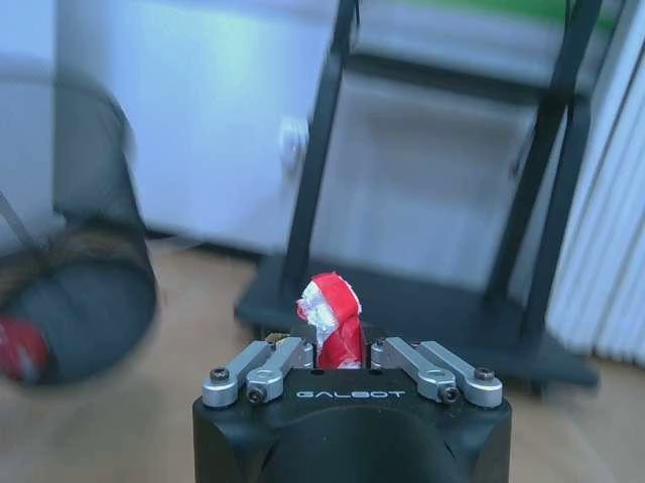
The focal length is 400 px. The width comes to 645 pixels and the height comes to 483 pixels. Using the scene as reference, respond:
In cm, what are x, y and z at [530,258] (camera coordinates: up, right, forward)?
(-3.5, 54.7, 100.4)

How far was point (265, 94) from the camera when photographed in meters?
1.061

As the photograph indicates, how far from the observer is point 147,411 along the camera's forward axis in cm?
54.6

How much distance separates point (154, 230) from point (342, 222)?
558 millimetres

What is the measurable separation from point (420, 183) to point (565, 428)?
644 mm

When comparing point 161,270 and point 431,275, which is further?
point 431,275

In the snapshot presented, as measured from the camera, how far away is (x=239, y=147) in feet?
3.617

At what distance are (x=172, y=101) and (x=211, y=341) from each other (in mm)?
708

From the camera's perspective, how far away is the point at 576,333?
96.2 cm

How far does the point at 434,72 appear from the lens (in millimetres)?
771

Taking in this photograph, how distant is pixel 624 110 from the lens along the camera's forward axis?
2.795ft

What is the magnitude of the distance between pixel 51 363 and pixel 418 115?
95.3cm

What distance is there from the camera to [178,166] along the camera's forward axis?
1132mm

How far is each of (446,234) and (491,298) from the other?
0.206 m

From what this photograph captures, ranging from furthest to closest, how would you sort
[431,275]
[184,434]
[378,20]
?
[431,275], [378,20], [184,434]

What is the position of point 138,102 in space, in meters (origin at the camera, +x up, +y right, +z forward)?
(0.402, -0.503, 1.101)

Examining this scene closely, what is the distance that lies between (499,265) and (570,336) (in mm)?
241

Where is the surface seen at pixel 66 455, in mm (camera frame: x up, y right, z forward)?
(-246, -292, 454)

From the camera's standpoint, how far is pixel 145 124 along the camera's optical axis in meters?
1.114

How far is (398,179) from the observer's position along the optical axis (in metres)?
1.078

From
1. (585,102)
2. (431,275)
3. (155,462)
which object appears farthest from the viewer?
(431,275)
